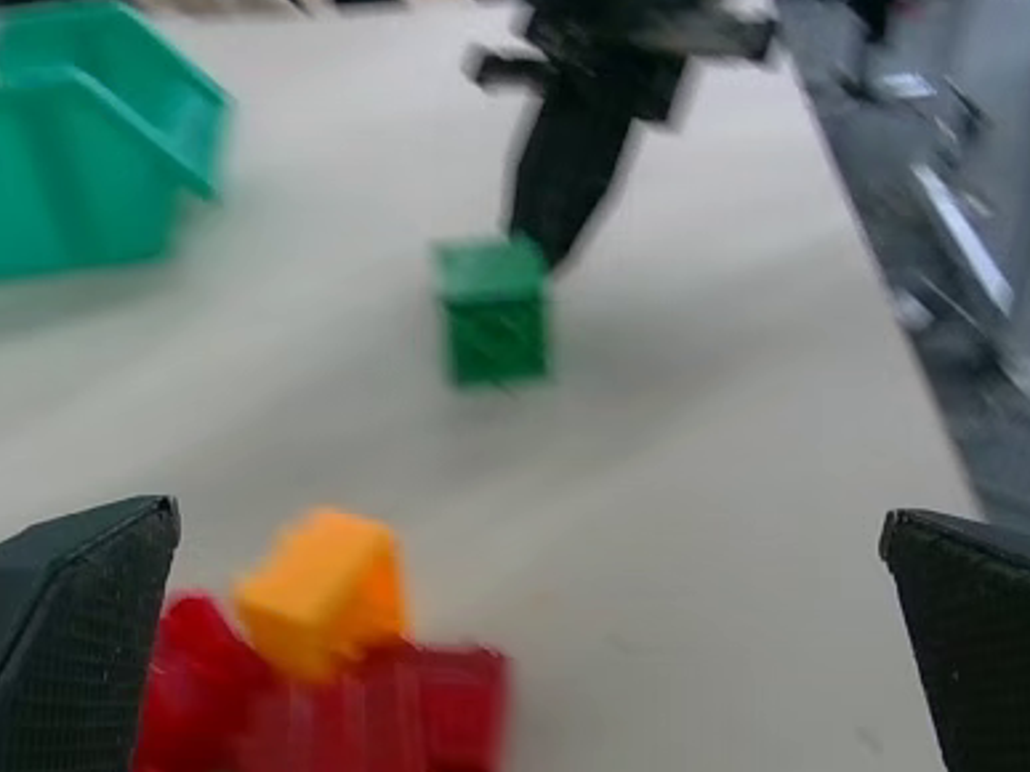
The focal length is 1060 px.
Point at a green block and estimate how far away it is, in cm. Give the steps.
Location: (491, 278)
Edge pixels: (488, 238), (502, 381)
Size in the image = √((502 - 488)² + (381 - 238)²) = 144 px
Physical size ≈ 4.6 cm
Distance = focal length × physical size / size in the image = 1060 × 4.6 / 144 = 33.9 cm
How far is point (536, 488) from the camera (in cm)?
27.8
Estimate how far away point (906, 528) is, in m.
0.100
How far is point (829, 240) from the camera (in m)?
0.388
